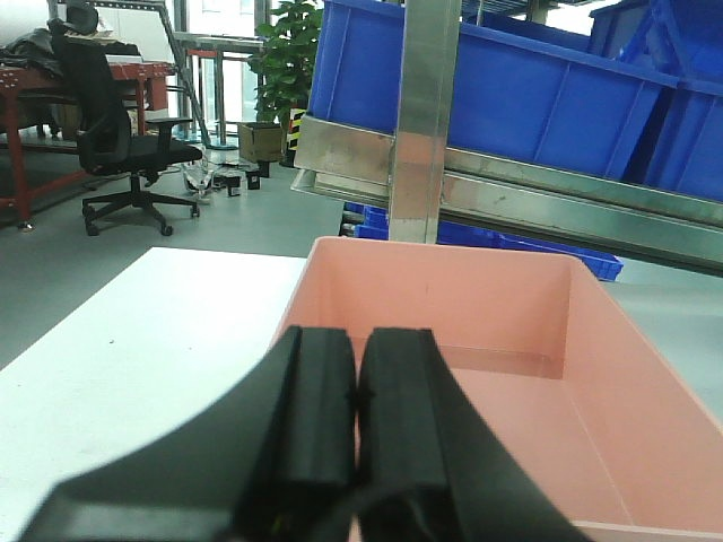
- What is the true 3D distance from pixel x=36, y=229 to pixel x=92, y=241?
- 14.5 inches
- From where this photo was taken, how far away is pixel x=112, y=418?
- 16.2 inches
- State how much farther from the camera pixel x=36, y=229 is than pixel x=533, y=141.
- 83.4 inches
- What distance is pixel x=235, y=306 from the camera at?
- 23.1 inches
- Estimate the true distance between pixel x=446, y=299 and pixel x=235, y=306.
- 8.7 inches
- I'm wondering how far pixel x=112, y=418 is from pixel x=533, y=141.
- 23.7 inches
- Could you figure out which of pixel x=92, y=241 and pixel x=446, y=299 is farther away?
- Pixel x=92, y=241
